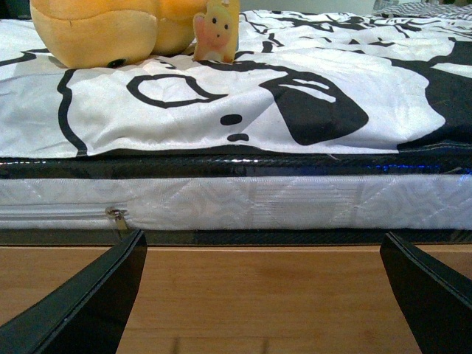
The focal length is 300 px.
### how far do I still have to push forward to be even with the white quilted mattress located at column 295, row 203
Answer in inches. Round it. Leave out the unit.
4

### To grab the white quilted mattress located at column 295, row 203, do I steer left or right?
right

